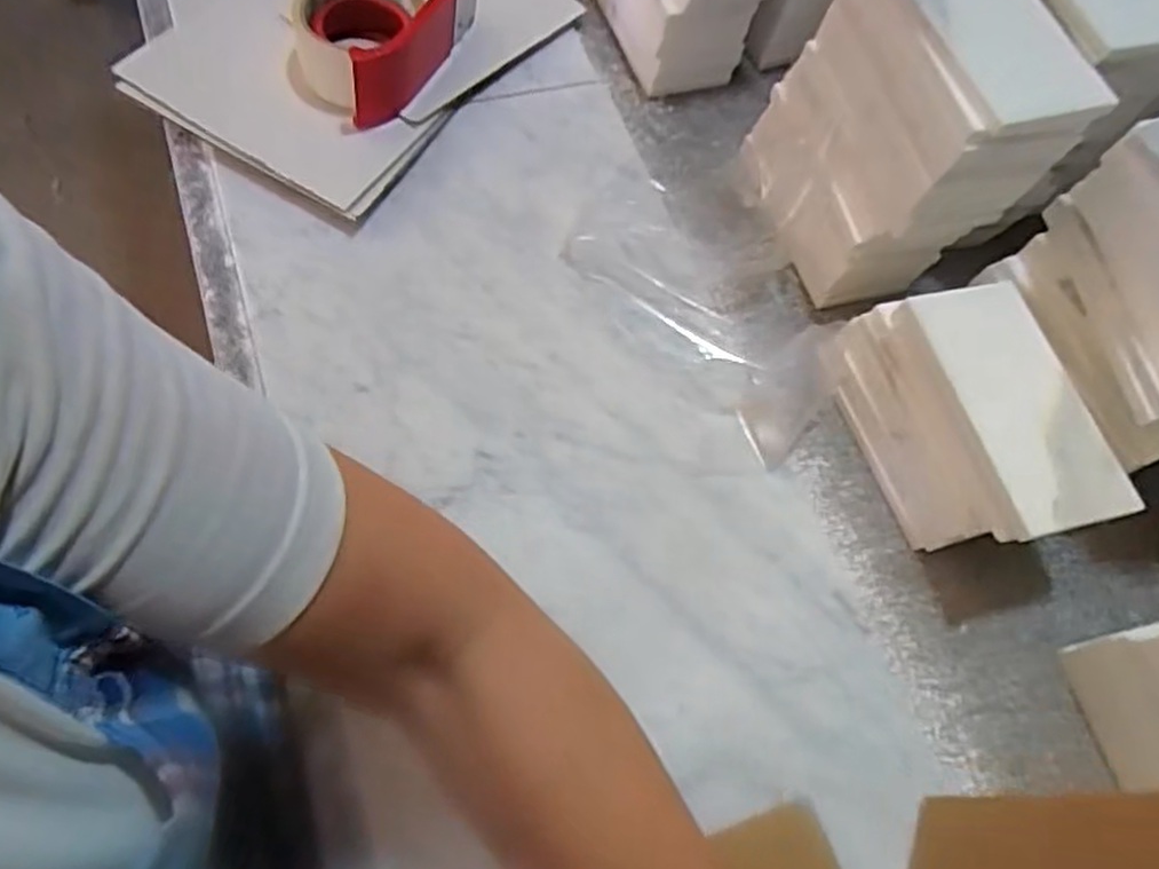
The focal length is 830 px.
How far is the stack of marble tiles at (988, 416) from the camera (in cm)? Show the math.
Endpoints: (911, 297), (1034, 539)
True span ≈ 16.5 cm
Span in pixels = sqrt((1034 - 911)^2 + (539 - 297)^2) = 271 px
Depth = focal length * true span / span in pixels = 830 * 16.5 / 271 = 50.5 cm
